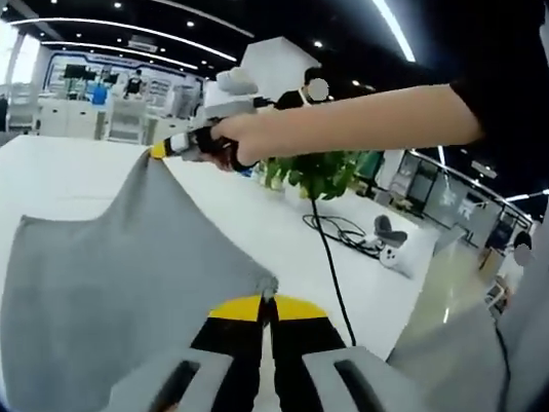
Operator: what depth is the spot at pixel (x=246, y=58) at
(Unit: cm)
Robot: about 343.9 cm
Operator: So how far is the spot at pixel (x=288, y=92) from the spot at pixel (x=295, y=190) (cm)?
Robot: about 117.0 cm
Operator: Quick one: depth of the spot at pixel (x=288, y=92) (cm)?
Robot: about 164.5 cm
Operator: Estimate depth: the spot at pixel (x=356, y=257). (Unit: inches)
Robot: about 23.6 in
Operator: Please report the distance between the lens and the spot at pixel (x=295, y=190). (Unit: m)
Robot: about 0.876 m
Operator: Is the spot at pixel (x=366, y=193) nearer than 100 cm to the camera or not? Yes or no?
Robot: no
